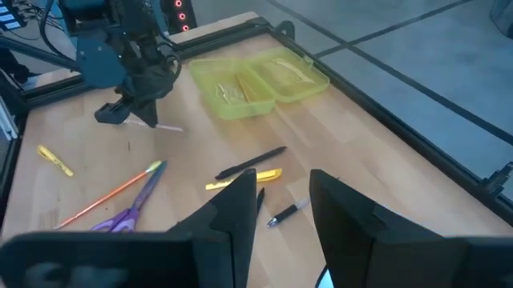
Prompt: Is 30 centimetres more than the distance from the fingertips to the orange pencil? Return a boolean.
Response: False

